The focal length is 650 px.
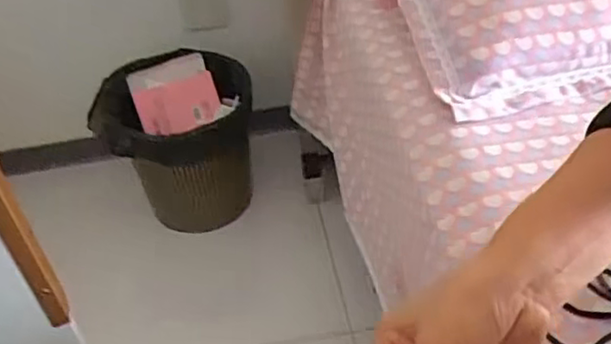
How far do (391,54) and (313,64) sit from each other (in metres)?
0.299

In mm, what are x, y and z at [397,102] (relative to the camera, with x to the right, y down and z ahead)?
(102, -77, 720)

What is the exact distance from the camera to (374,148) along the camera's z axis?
0.815m

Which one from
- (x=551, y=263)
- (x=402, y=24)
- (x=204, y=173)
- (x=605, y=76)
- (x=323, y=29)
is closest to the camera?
(x=551, y=263)

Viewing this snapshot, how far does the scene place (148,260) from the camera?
148.5 centimetres

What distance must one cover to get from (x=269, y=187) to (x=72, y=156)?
46.3cm

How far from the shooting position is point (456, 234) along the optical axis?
59.9 cm

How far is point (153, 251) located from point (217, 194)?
37.4 centimetres

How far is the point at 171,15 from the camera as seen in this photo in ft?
3.900

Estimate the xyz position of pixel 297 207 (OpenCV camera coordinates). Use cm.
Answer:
(-1.6, 7.0, 126.5)

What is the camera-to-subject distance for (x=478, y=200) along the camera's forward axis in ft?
1.981

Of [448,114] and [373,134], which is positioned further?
[373,134]

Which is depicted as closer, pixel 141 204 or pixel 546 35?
pixel 546 35

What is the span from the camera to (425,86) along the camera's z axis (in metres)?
0.736

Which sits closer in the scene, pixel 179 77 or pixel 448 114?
pixel 448 114

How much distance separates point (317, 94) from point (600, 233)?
80.1 centimetres

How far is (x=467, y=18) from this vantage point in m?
0.696

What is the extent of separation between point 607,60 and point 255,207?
27.72 inches

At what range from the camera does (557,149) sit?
0.648 metres

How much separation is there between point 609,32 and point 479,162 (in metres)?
0.223

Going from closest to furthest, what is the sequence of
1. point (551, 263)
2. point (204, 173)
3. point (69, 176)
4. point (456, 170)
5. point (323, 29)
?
point (551, 263), point (456, 170), point (323, 29), point (204, 173), point (69, 176)

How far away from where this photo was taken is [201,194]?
118.3 cm

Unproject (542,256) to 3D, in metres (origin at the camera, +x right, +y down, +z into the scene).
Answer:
(0.121, 0.043, 0.333)
